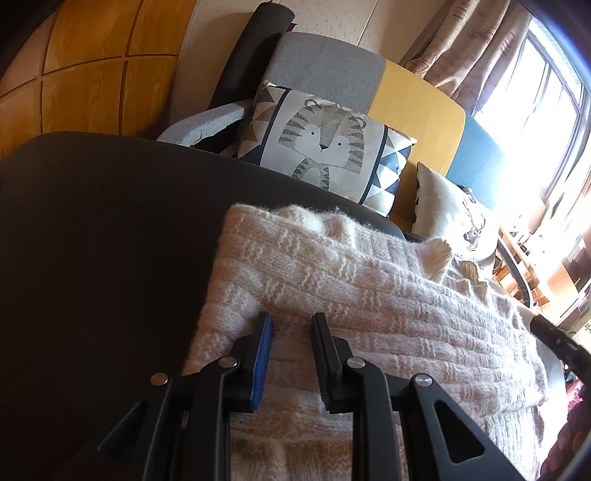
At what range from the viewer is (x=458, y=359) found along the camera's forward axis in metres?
0.119

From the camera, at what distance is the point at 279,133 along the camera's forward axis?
0.573 m

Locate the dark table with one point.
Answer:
(92,241)

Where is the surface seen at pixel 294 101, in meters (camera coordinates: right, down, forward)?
(0.010, -0.459, 0.551)

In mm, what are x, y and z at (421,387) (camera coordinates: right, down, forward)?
(46, 45, 60)

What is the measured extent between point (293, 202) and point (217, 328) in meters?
0.178

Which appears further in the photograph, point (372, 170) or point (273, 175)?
point (372, 170)

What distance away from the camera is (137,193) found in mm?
185

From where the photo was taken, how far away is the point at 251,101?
2.101ft

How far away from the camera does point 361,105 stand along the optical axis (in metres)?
0.604

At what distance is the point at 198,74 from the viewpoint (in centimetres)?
77.0

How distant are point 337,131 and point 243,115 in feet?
0.970

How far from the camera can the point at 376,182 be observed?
2.010 feet

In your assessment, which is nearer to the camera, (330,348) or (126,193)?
(330,348)

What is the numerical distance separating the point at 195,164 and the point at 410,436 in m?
0.309

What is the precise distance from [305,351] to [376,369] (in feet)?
0.152

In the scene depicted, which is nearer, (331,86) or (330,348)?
(330,348)

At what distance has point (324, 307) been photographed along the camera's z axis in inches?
4.99
